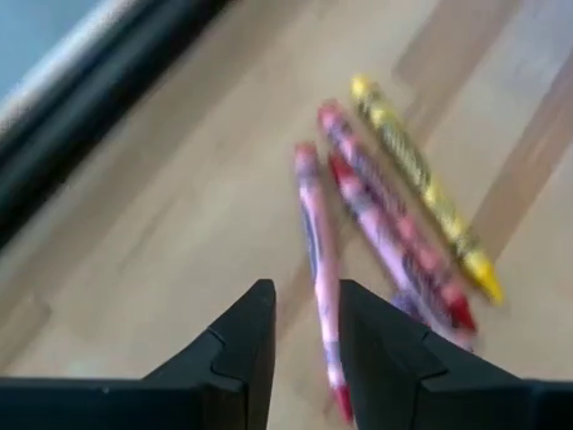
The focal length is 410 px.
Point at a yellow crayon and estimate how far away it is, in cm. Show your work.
Location: (377, 112)
Endpoints: (354, 78), (501, 296)
Size in the image = √((501 - 354)² + (296 - 78)²) = 263 px
Actual size ≈ 9.2 cm
Depth = focal length × actual size / size in the image = 410 × 9.2 / 263 = 14.3 cm
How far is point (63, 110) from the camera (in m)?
0.140
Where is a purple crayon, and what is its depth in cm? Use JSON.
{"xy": [414, 296], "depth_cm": 13.2}
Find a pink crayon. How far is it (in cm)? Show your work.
Location: (308, 169)
Endpoints: (305, 144), (348, 420)
Size in the image = √((348 - 305)² + (420 - 144)²) = 279 px
Actual size ≈ 9.3 cm
Depth = focal length × actual size / size in the image = 410 × 9.3 / 279 = 13.7 cm
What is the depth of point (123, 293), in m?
0.139
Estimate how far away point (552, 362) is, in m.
0.131
